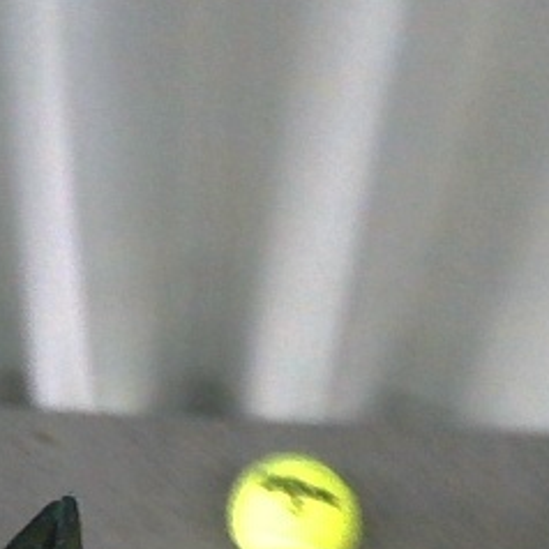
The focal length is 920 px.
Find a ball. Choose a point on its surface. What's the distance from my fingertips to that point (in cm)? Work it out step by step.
Where the fingertips would meet: pixel (319, 528), depth ≈ 10.2 cm
Ball: pixel (294, 515), depth ≈ 50.0 cm
Forward = object depth - fingertip depth = 50.0 - 10.2 = 39.8 cm
Right of the fingertips ≈ 2.1 cm
Down from the fingertips ≈ 7.7 cm
Straight-line distance = sqrt(forward^2 + right^2 + down^2) = sqrt(39.8^2 + 2.1^2 + 7.7^2) = 40.6 cm
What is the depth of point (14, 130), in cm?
48.8
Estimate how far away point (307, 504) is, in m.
0.513
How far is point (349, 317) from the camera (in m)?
0.560
